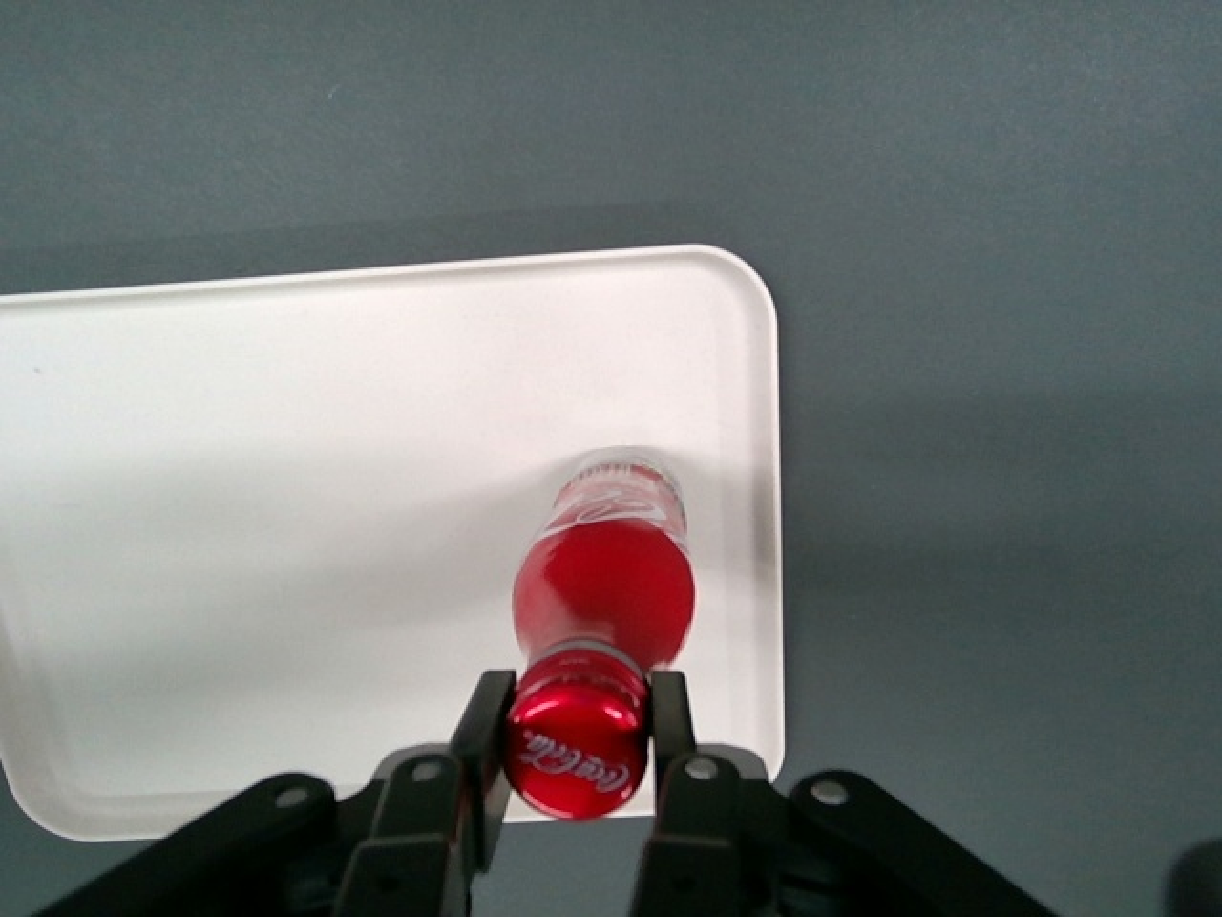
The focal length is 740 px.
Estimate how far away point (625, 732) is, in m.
0.136
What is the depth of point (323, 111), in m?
0.293
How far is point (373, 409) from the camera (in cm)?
32.2
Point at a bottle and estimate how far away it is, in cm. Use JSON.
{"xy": [604, 587], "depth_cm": 18.7}
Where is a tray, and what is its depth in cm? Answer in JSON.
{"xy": [277, 486], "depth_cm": 33.1}
